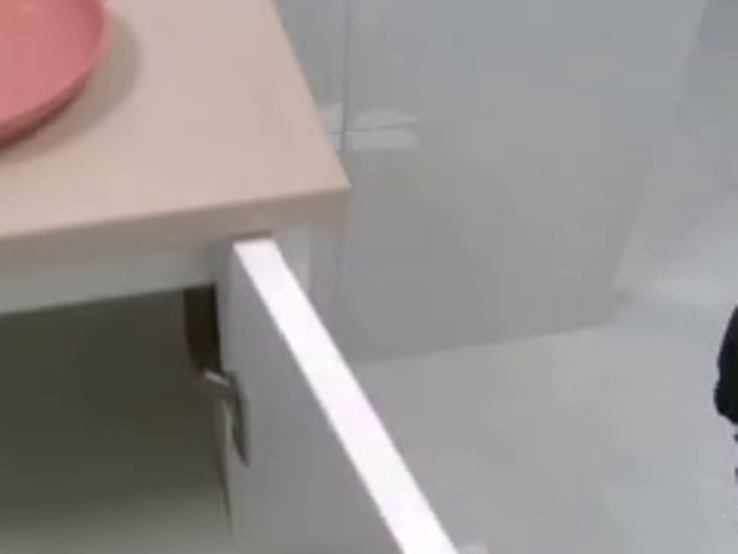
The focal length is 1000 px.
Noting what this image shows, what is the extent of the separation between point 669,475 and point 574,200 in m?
0.369

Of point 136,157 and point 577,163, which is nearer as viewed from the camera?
point 136,157

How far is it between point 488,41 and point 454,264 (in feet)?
1.121

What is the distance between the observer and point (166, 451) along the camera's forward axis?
0.737 m

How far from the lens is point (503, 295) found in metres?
1.445

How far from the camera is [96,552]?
2.219ft

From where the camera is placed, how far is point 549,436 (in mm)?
1281

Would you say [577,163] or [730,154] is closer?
[577,163]

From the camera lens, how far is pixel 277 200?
404mm

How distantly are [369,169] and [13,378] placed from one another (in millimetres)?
558

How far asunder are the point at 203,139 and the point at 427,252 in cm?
92.1

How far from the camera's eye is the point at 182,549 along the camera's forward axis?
0.683 metres

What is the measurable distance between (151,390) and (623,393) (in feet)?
2.476

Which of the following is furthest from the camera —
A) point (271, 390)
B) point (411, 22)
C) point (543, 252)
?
point (543, 252)

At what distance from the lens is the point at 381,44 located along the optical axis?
1.096m

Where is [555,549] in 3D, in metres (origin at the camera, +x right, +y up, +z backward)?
(0.213, -0.320, -1.170)

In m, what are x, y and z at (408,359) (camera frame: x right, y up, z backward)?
(0.047, -0.115, -1.367)

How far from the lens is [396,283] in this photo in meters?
1.368

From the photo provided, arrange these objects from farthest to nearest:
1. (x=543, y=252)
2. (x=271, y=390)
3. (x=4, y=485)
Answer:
1. (x=543, y=252)
2. (x=4, y=485)
3. (x=271, y=390)

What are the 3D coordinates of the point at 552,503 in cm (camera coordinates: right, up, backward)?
(21.6, -27.5, -121.2)

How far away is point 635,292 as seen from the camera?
4.795 ft

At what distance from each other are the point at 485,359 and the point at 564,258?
0.184 m

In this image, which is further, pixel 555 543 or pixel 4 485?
pixel 555 543
